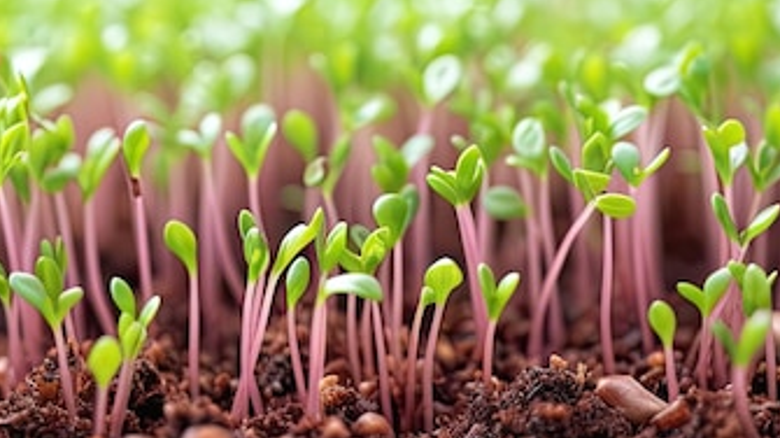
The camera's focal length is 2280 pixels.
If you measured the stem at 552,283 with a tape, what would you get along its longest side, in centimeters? about 2.9 cm
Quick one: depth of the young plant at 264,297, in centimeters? about 39.7 cm
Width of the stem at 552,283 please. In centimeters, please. about 0.2 cm
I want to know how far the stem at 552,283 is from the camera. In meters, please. about 0.406 m
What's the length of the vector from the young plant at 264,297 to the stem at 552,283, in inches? about 2.1 in
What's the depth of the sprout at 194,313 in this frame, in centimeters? about 39.4 cm
